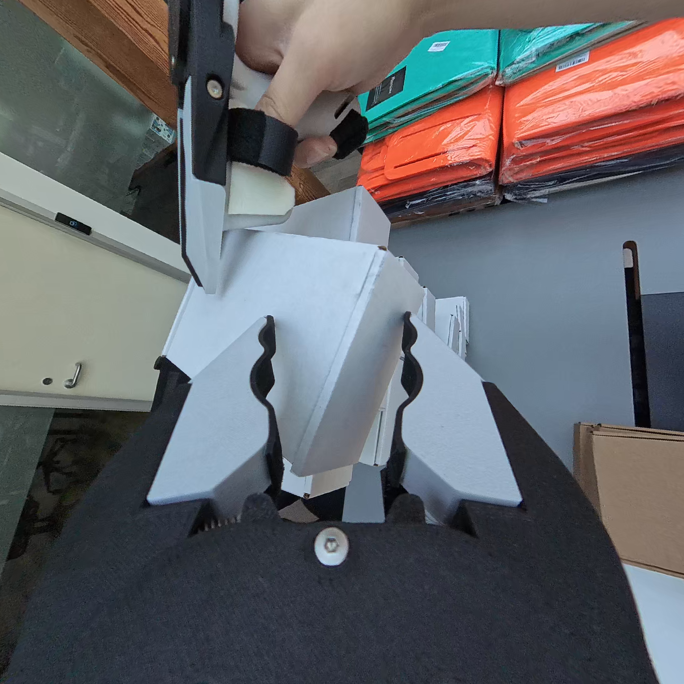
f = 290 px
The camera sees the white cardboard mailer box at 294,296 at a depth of 14.8 centimetres.
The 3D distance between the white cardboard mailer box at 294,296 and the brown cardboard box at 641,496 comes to 49.8 centimetres.
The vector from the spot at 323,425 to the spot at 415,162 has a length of 75.3 centimetres.
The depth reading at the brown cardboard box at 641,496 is 36.4 centimetres.
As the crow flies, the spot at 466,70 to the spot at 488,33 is 9.8 centimetres.
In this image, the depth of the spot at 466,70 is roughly 62.9 centimetres.
